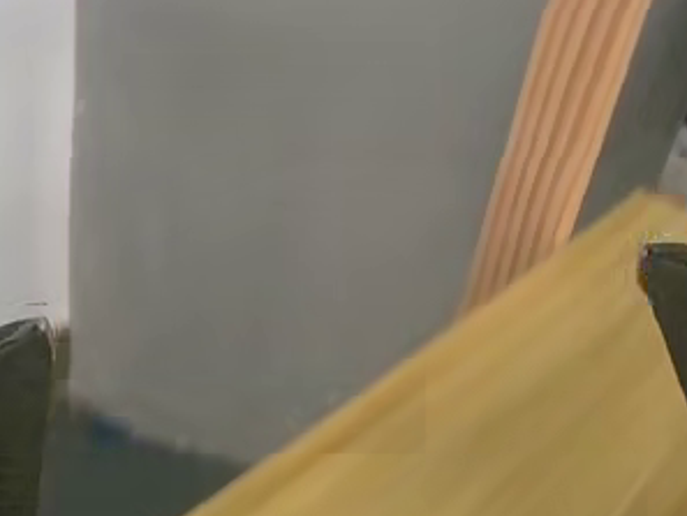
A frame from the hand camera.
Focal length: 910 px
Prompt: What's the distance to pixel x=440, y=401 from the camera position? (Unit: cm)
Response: 34.8 cm

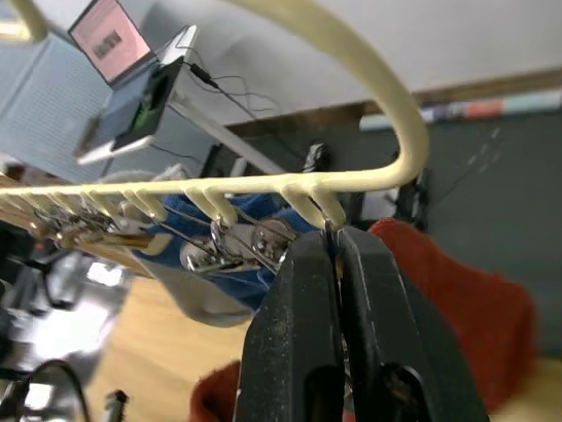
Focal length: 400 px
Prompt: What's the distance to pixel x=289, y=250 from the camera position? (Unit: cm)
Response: 8.5 cm

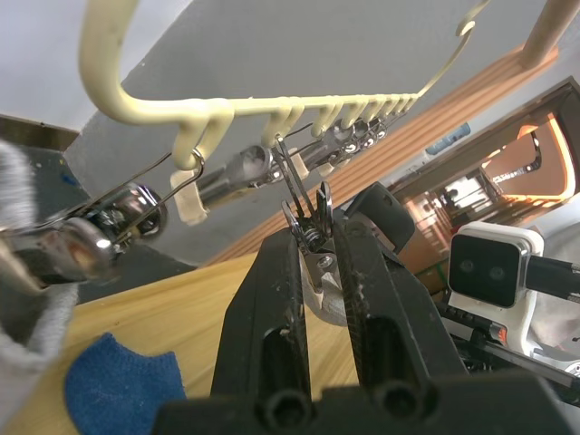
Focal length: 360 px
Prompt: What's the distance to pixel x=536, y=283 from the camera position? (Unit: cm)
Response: 17.5 cm

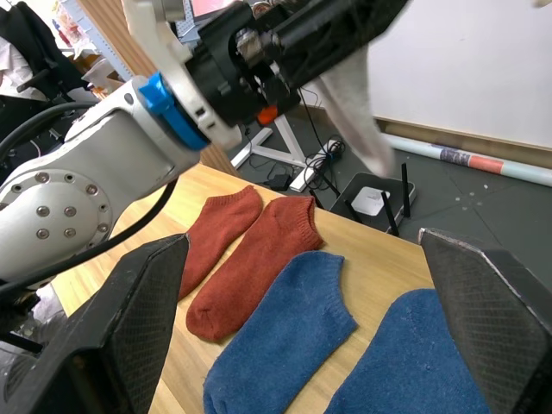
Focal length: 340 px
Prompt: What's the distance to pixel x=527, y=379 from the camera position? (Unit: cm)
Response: 6.0 cm

